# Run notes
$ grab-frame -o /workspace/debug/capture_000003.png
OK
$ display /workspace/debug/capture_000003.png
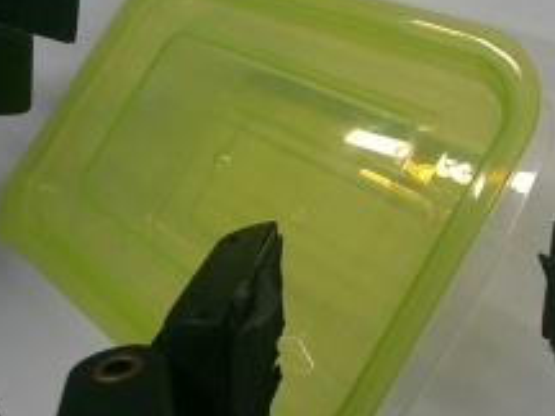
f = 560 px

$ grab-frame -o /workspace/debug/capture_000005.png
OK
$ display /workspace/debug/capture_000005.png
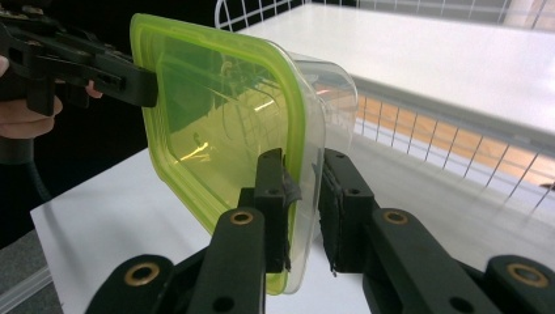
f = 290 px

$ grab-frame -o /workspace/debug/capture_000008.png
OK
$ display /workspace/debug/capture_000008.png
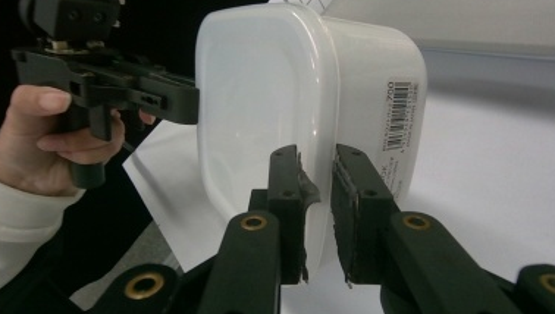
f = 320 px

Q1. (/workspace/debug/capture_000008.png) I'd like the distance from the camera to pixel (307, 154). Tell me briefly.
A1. About 11.1 centimetres from the camera.

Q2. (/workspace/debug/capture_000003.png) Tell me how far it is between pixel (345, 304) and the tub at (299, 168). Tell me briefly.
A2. Around 5.0 centimetres.

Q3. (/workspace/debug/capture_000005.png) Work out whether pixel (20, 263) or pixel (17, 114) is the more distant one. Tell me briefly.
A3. It's pixel (20, 263).

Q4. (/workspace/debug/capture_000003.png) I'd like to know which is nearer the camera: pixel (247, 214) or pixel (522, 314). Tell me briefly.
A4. Pixel (522, 314) is nearer the lens.

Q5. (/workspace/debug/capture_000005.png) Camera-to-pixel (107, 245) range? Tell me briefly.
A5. 37.8 centimetres.

